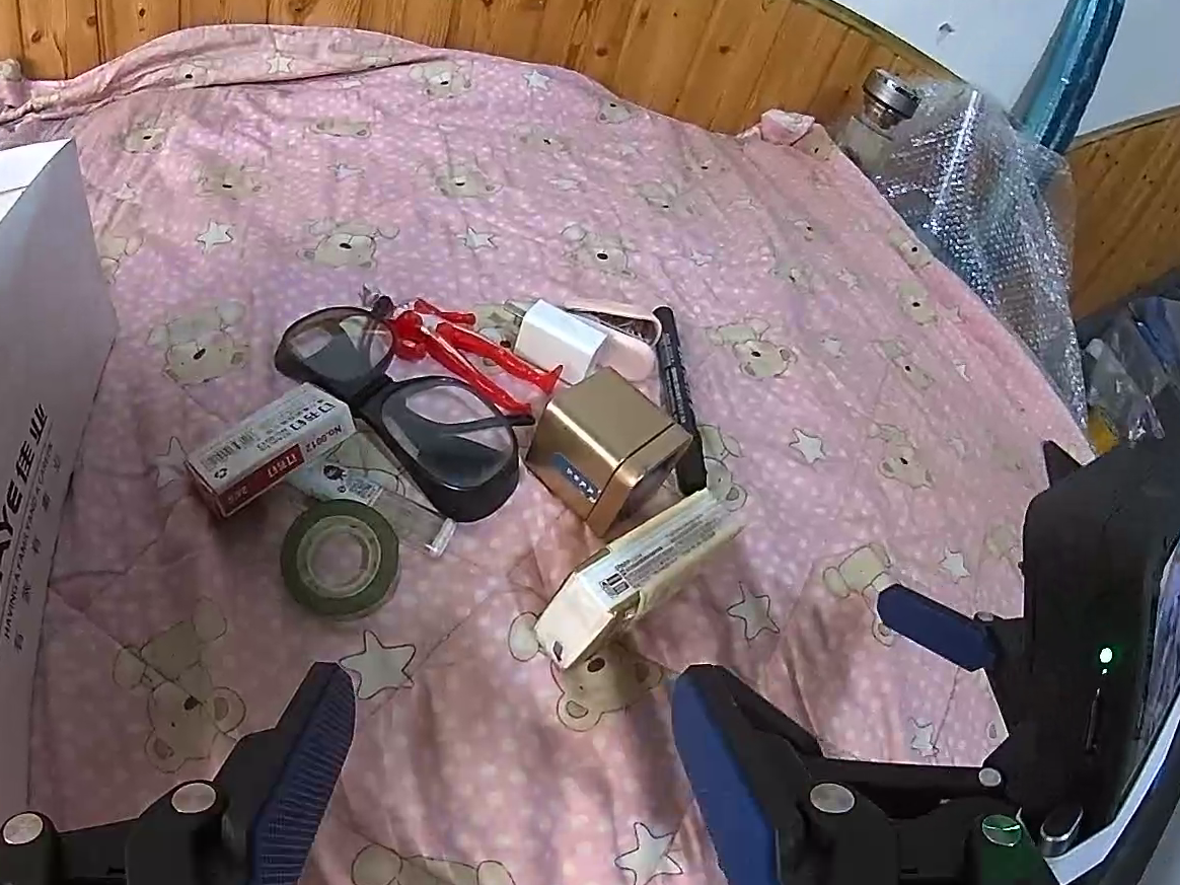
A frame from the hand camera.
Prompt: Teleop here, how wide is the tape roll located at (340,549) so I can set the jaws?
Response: I'd put it at 0.046 metres.

